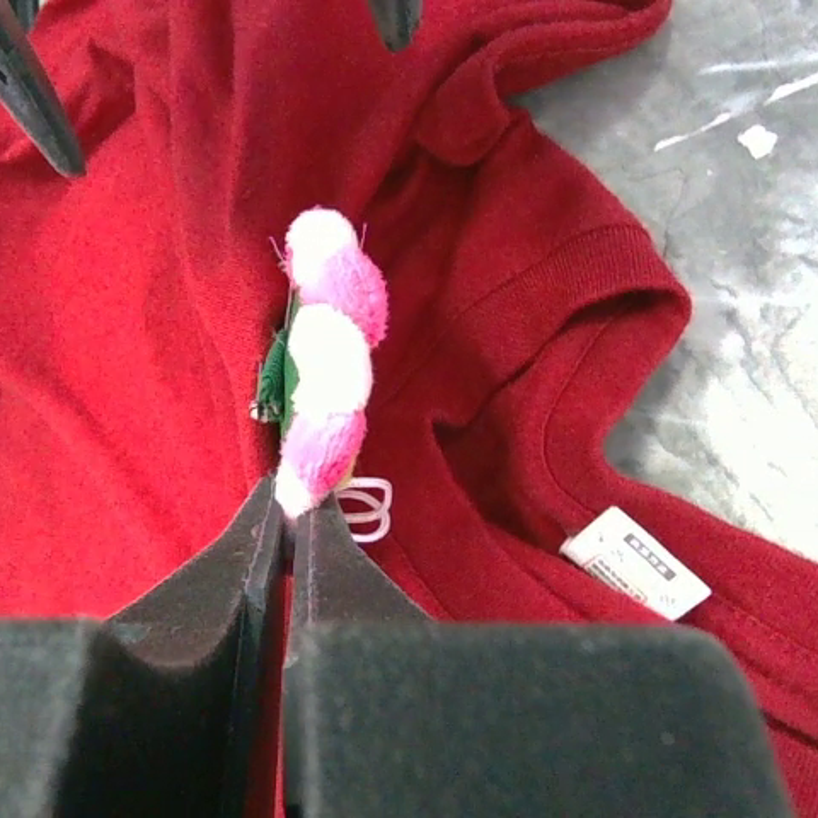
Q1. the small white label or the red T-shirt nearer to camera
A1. The small white label.

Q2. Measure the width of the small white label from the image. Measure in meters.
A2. Approx. 0.013 m.

